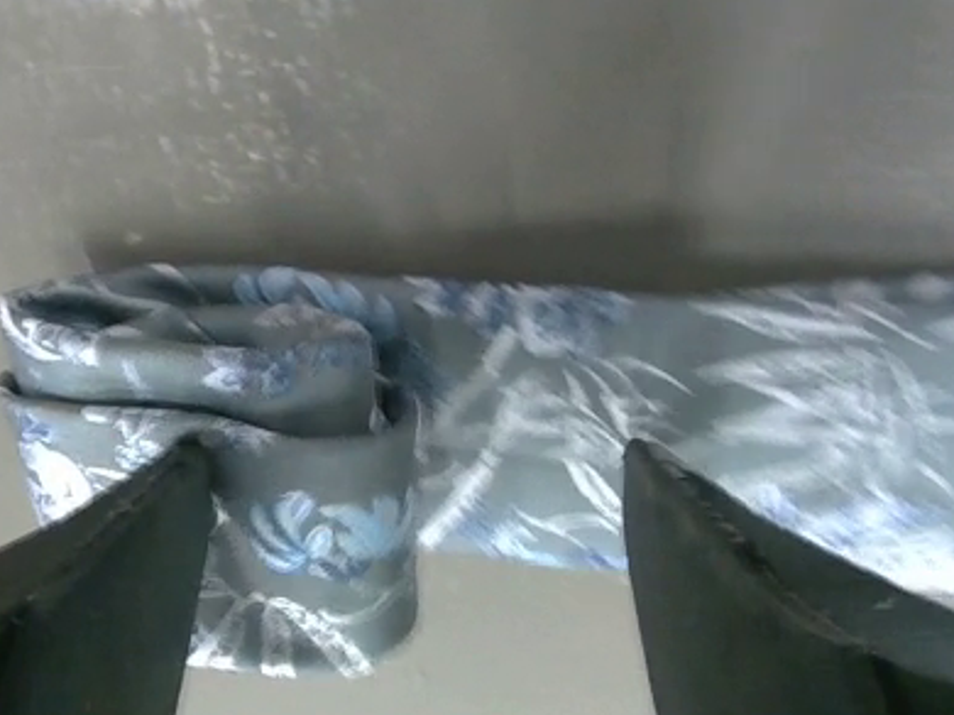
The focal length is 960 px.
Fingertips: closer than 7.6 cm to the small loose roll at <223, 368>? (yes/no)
yes

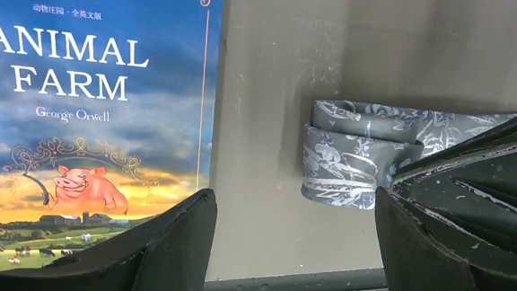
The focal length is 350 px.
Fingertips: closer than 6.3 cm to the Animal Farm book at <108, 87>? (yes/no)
no

